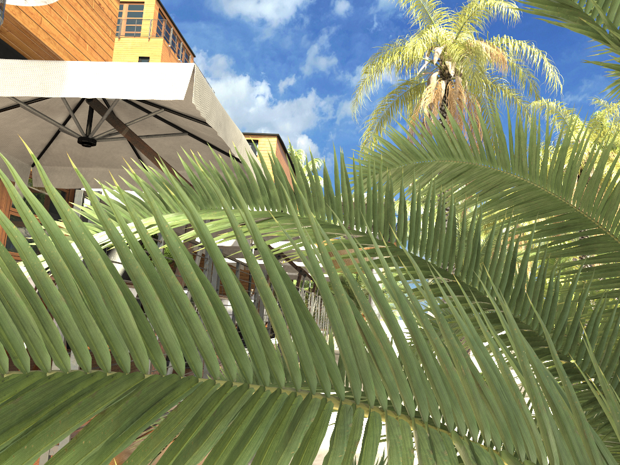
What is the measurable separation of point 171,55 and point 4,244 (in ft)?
94.5

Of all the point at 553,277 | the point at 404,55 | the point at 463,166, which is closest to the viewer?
the point at 553,277

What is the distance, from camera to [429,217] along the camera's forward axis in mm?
1590

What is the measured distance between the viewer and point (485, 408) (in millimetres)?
701

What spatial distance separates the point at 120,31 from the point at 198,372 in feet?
117

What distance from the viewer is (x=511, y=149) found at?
2.25m

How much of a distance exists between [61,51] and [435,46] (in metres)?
14.6

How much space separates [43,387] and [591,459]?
670mm

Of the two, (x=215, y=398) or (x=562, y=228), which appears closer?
(x=215, y=398)

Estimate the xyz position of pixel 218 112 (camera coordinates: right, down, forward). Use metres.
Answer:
(-0.56, -0.74, 3.41)

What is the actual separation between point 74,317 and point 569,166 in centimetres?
192

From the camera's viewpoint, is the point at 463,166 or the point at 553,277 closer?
the point at 553,277

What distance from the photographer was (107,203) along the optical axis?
1898 mm

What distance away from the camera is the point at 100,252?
640mm

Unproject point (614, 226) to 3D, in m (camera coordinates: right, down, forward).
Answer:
(1.02, -0.02, 1.86)

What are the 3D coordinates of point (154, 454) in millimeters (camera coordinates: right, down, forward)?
(-121, 173, 439)

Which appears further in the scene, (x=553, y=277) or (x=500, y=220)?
(x=500, y=220)

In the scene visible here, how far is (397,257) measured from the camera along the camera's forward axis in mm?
1454

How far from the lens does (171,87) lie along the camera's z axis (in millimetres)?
2922

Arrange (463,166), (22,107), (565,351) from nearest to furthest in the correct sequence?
(565,351), (463,166), (22,107)

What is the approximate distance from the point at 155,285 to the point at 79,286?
0.08 metres

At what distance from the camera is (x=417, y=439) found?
545mm

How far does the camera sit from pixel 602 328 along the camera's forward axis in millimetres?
2205
